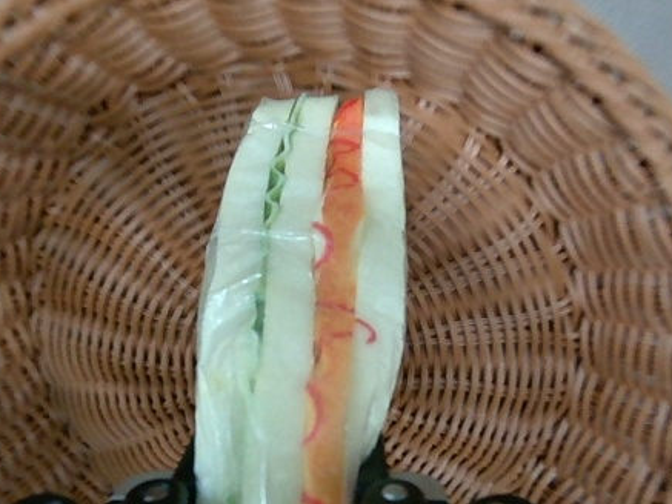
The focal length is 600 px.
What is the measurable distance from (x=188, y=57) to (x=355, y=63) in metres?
0.06

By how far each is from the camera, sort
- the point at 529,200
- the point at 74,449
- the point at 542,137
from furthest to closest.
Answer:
the point at 74,449
the point at 529,200
the point at 542,137

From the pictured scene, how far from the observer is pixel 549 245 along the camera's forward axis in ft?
0.72

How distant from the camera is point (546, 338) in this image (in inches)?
8.96

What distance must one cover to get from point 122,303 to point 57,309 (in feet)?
0.09

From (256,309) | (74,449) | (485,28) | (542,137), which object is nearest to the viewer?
(256,309)

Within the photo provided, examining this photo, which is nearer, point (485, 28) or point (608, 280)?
point (485, 28)

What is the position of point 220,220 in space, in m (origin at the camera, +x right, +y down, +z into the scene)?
(-0.029, -0.008, 0.149)

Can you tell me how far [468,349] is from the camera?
232 mm

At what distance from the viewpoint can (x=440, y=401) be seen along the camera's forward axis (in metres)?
0.24

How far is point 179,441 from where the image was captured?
0.817ft

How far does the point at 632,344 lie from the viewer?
0.20 meters

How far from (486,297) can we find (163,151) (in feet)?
0.44

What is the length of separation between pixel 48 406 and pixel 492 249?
0.20 m

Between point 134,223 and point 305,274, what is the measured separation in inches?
4.45

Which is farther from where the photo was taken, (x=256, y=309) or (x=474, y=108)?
(x=474, y=108)

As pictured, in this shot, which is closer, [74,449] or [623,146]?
[623,146]

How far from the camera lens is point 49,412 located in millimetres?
253

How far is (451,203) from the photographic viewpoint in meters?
0.22

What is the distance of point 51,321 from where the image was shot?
244 millimetres

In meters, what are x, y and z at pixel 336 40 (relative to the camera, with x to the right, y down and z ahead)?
(0.000, -0.069, 0.196)

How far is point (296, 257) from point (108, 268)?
12.0 cm

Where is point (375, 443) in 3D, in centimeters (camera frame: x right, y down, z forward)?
(0.9, 4.4, 13.7)
